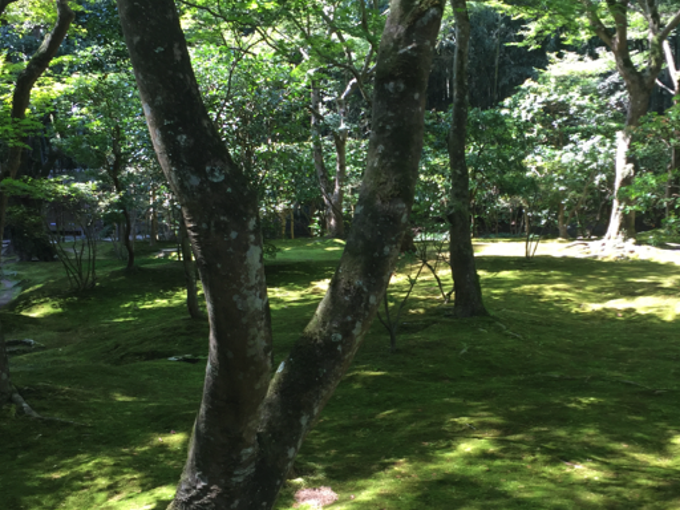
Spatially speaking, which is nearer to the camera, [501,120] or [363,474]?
[363,474]

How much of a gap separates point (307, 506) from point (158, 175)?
9156 mm

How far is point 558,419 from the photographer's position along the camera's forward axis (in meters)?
5.98

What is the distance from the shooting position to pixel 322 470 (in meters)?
5.18

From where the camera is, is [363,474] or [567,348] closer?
[363,474]

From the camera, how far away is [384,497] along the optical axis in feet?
14.9

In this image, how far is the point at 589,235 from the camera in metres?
21.3

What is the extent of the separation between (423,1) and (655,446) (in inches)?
164

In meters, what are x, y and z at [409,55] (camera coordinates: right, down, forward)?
(0.25, -0.71, 2.53)

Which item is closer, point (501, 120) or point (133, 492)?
point (133, 492)

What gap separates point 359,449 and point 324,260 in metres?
10.8

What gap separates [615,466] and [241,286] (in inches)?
145

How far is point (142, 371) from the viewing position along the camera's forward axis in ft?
27.9

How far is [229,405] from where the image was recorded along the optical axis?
2.40 m

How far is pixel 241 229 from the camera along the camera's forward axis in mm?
2287

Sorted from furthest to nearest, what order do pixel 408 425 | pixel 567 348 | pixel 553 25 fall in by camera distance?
1. pixel 553 25
2. pixel 567 348
3. pixel 408 425

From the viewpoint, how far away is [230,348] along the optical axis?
2333 mm

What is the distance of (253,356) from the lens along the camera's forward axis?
2.35 meters

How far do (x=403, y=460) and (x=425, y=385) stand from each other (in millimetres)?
2025

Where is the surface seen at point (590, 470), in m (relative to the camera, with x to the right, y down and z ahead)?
(1.73, 1.49, 4.75)

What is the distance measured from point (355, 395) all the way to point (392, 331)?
1.51m

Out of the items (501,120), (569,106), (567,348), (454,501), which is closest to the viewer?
(454,501)

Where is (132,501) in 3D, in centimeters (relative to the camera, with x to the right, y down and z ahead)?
(-138, 165, 490)
